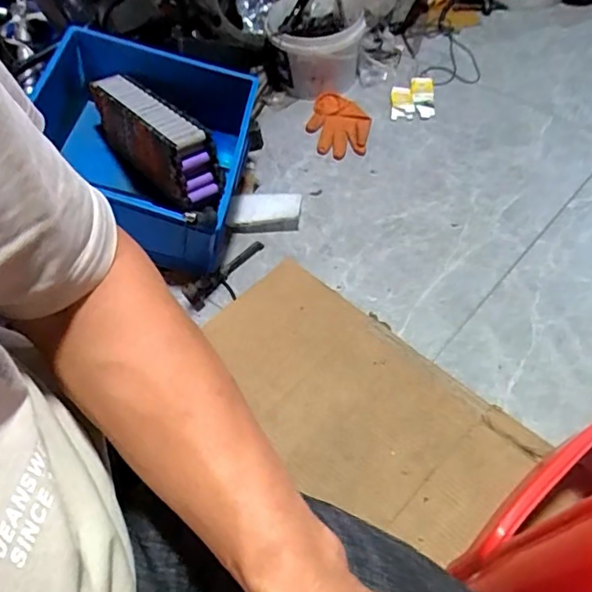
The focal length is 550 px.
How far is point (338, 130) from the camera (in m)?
1.158
